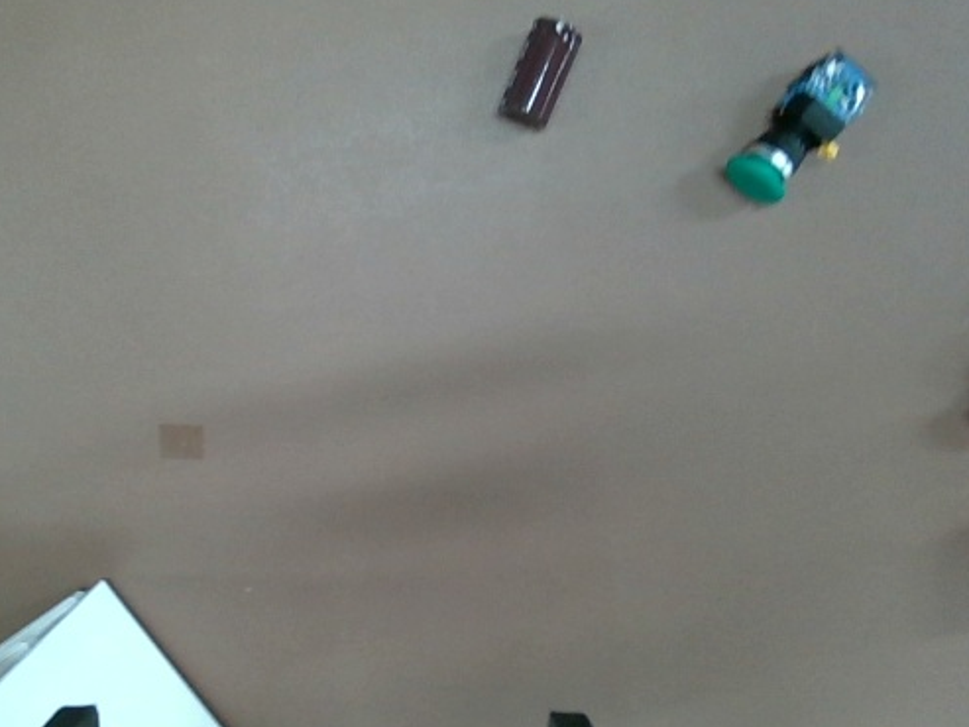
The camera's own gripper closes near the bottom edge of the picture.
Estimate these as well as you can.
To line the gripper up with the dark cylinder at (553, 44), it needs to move 11 centimeters right.
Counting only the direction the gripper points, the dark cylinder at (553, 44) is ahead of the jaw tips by 29 centimeters.
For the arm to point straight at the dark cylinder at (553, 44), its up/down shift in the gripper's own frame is 25 centimeters up.
